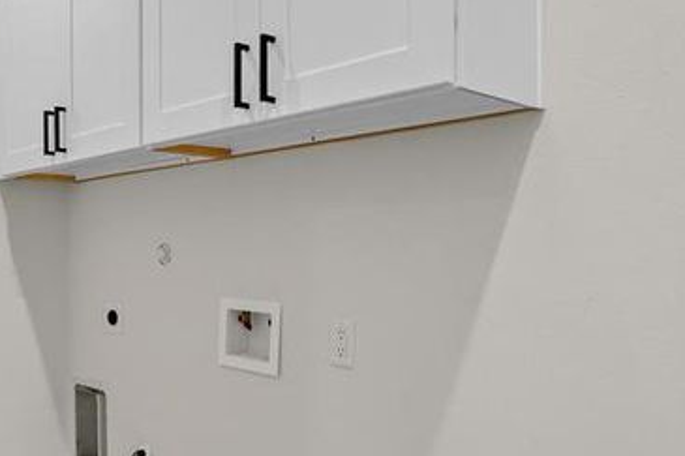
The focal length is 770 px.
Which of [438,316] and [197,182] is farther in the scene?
[197,182]

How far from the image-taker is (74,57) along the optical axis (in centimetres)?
222

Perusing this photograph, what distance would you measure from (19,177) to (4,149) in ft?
0.38

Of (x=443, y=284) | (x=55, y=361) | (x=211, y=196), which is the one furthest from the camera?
(x=55, y=361)

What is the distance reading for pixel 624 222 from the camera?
1.48m

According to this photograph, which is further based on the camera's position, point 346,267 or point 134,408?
point 134,408

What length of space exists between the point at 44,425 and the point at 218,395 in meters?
0.96

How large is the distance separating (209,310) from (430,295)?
0.80 m

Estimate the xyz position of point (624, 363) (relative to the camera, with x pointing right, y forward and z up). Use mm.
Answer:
(483, 1465, -243)

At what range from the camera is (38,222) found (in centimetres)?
277

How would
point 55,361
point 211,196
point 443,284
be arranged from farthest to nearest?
point 55,361 → point 211,196 → point 443,284

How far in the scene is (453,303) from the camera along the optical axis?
170 cm

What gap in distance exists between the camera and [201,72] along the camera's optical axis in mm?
1787

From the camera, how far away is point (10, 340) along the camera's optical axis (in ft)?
8.74

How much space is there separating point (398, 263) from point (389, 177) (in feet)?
0.66

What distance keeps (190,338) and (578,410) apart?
1.22 metres

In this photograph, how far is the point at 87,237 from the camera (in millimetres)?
2767

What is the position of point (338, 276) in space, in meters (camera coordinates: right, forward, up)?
(-0.02, 1.91, -0.12)

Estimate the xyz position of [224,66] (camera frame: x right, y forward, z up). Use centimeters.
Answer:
(-28, 173, 36)

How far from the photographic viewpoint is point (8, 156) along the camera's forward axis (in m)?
2.53

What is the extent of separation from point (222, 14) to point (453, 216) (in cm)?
69

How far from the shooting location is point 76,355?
2.81 meters

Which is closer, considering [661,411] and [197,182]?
[661,411]
